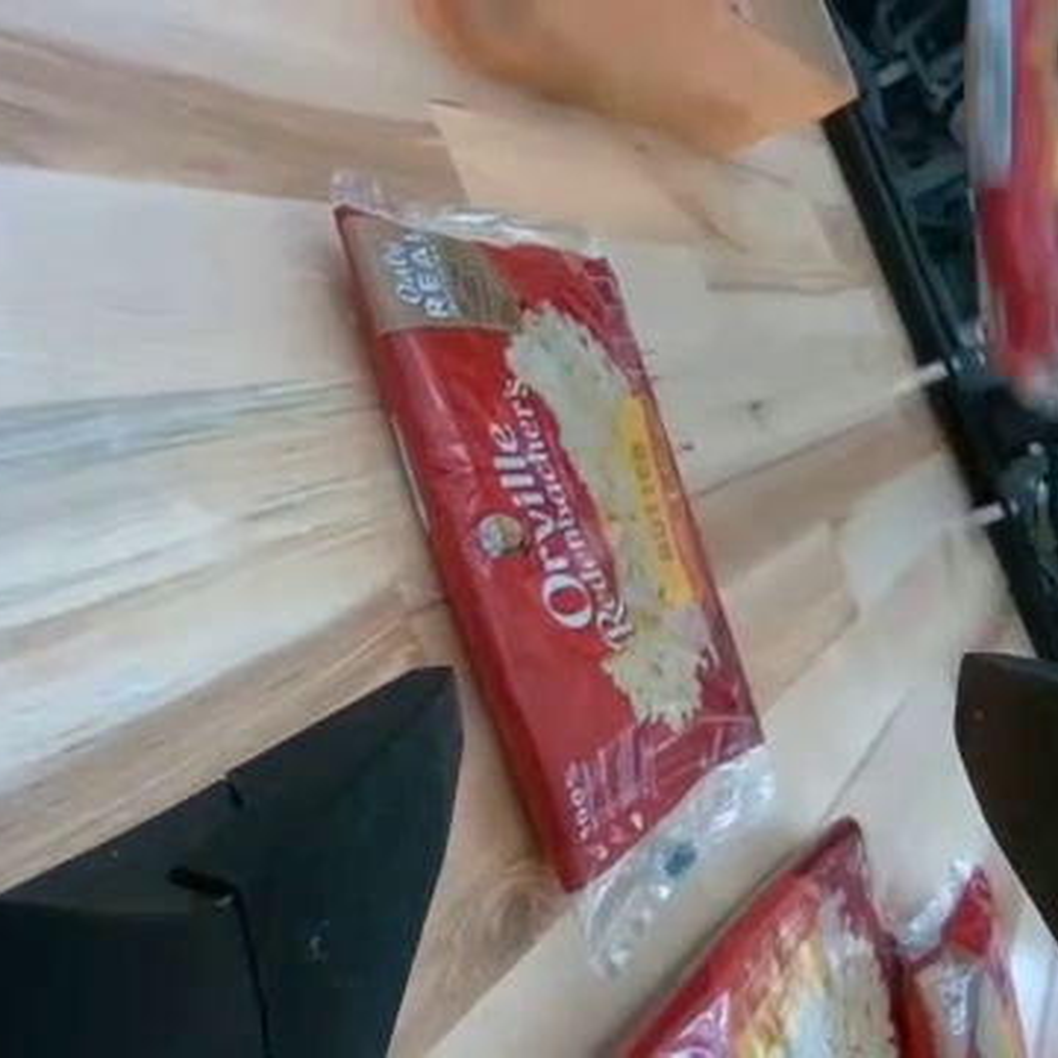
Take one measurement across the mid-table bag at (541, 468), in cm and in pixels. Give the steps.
True size ≈ 19.8 cm
Opposite edges: (457, 210), (677, 886)
Apparent size = √((677 - 457)² + (886 - 210)²) = 711 px
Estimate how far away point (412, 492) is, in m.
0.23
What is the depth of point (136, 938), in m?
0.05
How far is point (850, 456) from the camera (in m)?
0.50
